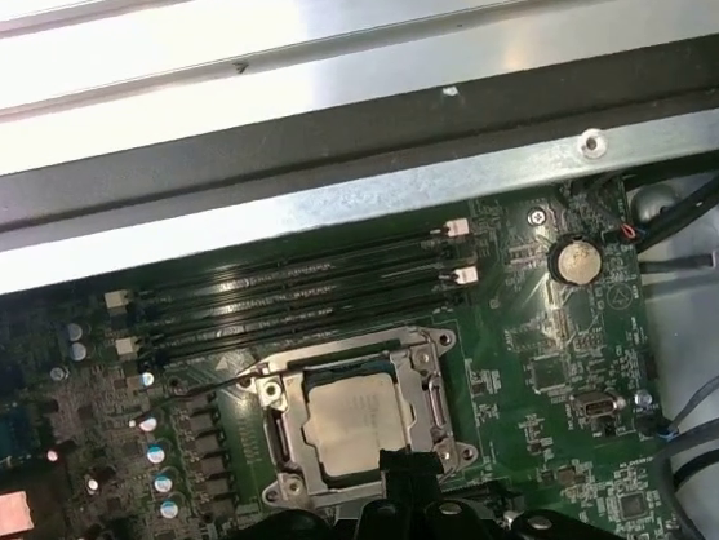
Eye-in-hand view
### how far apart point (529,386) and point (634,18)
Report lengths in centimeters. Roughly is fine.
19

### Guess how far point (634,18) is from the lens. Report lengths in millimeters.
252

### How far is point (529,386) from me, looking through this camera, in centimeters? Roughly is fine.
24

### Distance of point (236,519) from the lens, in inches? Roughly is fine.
10

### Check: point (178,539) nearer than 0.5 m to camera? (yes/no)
Yes

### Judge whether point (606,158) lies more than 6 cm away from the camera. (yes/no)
Yes

